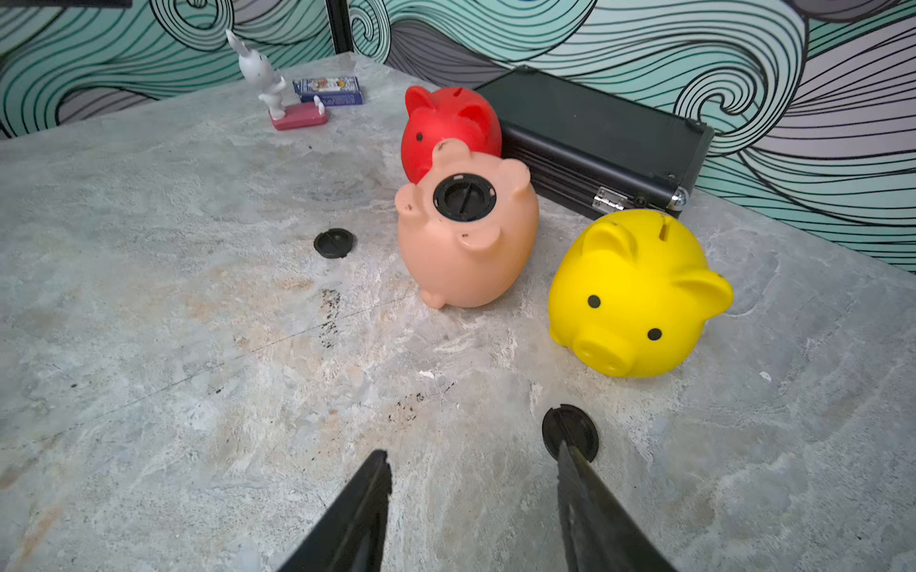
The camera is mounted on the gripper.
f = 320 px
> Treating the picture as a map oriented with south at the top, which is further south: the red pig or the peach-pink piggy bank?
the red pig
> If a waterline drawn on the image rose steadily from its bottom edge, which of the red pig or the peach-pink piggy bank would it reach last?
the red pig
